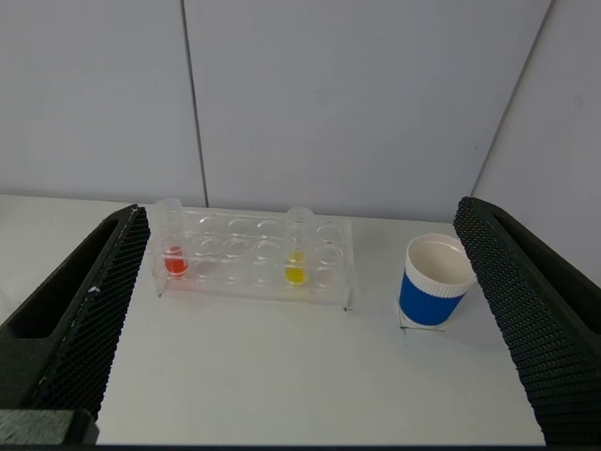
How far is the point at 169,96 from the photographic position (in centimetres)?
52.0

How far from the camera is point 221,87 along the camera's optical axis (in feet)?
1.679

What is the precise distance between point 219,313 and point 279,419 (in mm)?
143

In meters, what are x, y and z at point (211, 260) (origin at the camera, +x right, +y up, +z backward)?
(-0.112, -0.044, -0.504)

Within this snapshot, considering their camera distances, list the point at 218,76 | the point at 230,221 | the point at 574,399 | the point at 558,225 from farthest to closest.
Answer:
the point at 230,221 → the point at 218,76 → the point at 558,225 → the point at 574,399

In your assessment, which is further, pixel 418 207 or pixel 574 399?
pixel 418 207

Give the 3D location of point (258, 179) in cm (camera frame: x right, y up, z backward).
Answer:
(-6.4, 6.8, -60.4)

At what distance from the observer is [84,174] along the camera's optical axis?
1.984 ft

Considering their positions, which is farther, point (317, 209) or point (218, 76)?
point (317, 209)

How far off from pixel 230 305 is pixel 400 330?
20.3 cm

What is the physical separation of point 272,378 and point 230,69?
364 mm

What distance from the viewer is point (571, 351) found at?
7.8 cm

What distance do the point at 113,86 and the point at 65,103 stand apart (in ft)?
0.256

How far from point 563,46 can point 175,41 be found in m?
0.419

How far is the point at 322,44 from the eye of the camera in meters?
0.478

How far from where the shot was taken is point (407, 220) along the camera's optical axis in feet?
2.067

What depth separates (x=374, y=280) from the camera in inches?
21.04

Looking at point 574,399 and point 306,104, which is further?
point 306,104

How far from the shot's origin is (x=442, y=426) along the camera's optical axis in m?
0.399

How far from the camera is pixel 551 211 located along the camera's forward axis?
1.441 ft

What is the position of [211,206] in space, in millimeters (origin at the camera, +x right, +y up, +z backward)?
(-142, 30, -643)

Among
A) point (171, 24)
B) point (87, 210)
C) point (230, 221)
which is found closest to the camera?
point (171, 24)

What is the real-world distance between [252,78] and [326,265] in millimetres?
247
